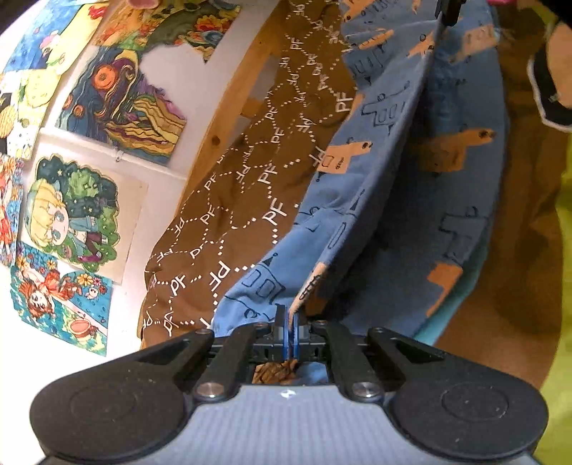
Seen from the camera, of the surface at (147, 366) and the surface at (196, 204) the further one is the surface at (196, 204).
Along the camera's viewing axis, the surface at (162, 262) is 41.9 cm out.
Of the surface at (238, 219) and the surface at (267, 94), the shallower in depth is the surface at (238, 219).
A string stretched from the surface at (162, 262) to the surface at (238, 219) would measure 16.1 cm.
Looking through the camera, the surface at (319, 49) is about 43.7 cm away.
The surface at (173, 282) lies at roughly 37.2 cm from the camera.
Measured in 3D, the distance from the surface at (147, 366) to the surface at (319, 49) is 59.4 cm.
